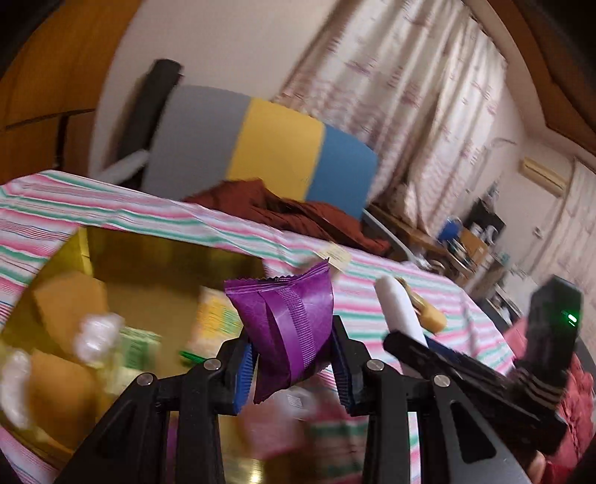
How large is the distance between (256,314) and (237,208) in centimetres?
54.6

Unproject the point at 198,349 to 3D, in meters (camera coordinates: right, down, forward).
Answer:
(-0.089, 0.085, 0.192)

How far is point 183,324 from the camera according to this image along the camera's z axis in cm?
22.8

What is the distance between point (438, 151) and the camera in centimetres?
122.5

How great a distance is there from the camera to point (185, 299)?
259 mm

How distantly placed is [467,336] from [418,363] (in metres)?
0.527

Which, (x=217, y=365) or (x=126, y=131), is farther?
(x=126, y=131)

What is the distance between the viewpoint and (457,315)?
55.7 centimetres

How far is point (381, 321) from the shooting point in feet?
1.242

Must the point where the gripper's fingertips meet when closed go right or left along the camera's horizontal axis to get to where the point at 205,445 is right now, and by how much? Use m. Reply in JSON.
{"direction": "left", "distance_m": 0.022}

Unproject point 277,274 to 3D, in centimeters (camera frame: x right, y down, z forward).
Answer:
(-2.5, 2.3, 37.3)

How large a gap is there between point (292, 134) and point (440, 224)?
1.530 meters

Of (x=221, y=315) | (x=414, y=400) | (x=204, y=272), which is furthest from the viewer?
(x=204, y=272)

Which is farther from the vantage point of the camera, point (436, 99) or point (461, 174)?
point (461, 174)

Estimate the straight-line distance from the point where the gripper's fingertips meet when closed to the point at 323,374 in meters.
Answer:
0.147

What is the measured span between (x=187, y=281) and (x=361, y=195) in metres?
1.101

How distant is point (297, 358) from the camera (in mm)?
90

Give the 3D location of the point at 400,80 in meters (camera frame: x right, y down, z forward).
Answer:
(0.626, -1.044, 0.911)

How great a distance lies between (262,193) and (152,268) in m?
0.465

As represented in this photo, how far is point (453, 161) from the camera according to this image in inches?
52.16

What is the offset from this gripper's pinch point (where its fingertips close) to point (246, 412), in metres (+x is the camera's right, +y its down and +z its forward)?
(-0.035, 0.082, 0.014)

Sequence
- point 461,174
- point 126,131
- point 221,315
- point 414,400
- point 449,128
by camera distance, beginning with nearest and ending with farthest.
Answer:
point 414,400 < point 221,315 < point 126,131 < point 449,128 < point 461,174

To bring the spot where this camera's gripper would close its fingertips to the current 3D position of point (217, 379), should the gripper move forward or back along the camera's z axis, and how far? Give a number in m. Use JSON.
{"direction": "back", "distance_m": 0.059}

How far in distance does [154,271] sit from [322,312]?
263 mm

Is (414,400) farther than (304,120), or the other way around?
(304,120)

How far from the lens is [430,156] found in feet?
4.007

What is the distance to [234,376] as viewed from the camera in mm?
71
